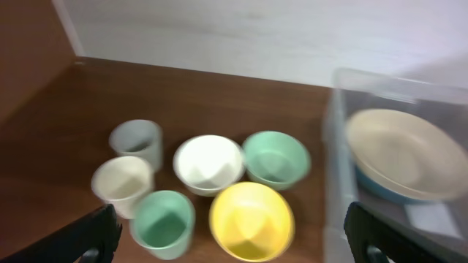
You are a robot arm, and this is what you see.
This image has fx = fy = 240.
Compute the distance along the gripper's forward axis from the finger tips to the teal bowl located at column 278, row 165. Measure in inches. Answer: About 12.7 in.
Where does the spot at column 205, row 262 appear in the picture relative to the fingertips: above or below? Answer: The spot at column 205, row 262 appears below the fingertips in the picture.
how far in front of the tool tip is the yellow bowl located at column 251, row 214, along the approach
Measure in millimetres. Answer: 221 mm.
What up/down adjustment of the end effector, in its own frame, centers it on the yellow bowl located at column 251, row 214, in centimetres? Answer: Go 22.3 cm down.
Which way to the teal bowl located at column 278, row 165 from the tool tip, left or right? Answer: Right, I think.
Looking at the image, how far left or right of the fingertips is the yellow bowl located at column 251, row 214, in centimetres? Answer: It's 2.7 cm to the right.
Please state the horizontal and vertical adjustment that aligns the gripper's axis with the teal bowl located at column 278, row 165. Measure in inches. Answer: You'd move 3.4 in to the right and 7.7 in down.
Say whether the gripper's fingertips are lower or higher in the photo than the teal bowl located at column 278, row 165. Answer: In the photo, the gripper's fingertips appear lower than the teal bowl located at column 278, row 165.
